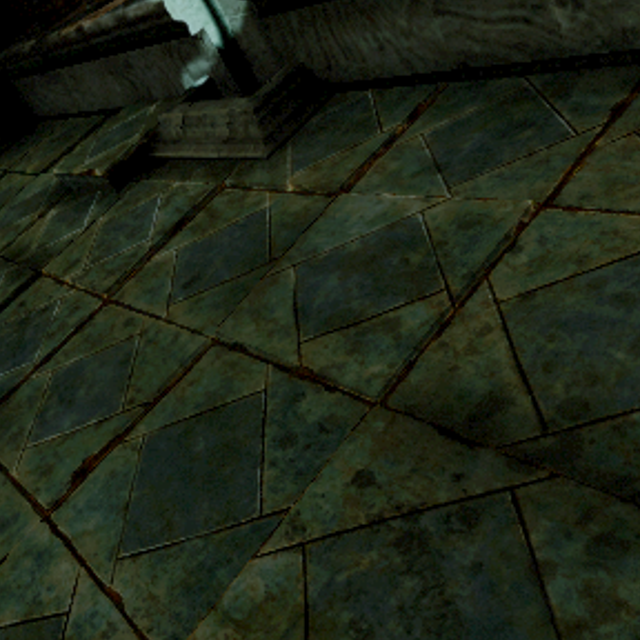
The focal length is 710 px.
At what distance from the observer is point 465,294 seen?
83.5 inches

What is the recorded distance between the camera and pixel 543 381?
5.90 feet

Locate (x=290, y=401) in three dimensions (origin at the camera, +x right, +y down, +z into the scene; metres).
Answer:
(-0.10, 0.23, 2.11)

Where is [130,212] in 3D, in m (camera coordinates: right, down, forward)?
(-1.02, -0.58, 3.64)

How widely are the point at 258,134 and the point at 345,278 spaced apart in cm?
133

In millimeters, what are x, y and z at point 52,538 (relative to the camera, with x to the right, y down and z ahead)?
(-824, 668, 2103)

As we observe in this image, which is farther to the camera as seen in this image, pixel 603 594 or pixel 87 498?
pixel 87 498

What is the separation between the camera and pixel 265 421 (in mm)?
2096

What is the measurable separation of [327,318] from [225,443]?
1.66 feet

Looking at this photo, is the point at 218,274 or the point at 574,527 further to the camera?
the point at 218,274

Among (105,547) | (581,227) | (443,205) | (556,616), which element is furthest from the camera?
(443,205)

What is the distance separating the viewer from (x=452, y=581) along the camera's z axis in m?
1.50

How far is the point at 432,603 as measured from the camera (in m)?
1.49

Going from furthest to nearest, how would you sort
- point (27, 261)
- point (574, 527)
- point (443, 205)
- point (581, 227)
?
point (27, 261), point (443, 205), point (581, 227), point (574, 527)

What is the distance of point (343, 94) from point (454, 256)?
158cm

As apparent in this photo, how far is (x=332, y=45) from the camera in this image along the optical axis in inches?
132

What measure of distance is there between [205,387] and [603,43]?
1785 millimetres

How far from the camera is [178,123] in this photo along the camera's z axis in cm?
391

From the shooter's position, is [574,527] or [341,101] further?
[341,101]

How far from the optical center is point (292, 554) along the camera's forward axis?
169cm

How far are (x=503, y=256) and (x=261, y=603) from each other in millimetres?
1173

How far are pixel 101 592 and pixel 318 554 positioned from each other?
2.12ft

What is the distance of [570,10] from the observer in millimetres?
2569
